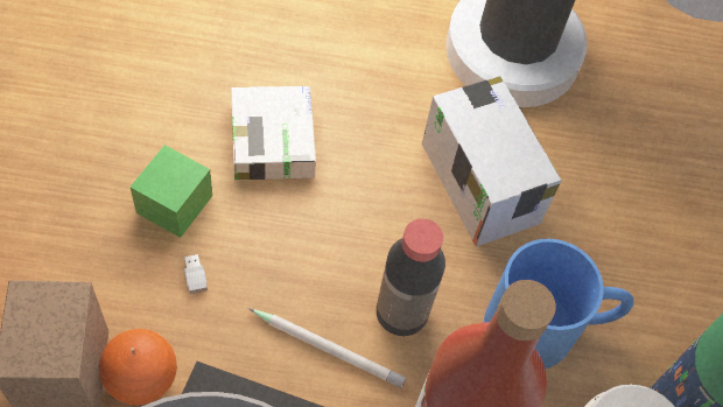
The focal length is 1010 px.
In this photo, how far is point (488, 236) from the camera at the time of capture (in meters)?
0.905

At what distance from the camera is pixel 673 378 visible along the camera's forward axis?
0.753 m

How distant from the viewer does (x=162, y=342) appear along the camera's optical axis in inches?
31.49

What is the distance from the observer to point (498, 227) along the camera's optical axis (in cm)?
89.9

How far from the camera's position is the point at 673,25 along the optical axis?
106.8cm

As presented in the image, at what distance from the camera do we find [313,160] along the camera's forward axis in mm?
914

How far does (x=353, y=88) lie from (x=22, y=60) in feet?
1.034

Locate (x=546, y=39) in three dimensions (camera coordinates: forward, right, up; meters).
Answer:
(0.952, 0.174, 0.154)

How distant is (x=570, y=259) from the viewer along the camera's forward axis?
0.833 m

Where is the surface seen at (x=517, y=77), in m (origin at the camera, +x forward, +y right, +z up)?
(0.972, 0.149, 0.121)

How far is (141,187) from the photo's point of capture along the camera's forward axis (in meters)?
0.867

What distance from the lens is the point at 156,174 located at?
34.44 inches

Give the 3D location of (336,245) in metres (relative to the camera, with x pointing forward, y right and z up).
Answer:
(0.906, -0.022, -0.038)
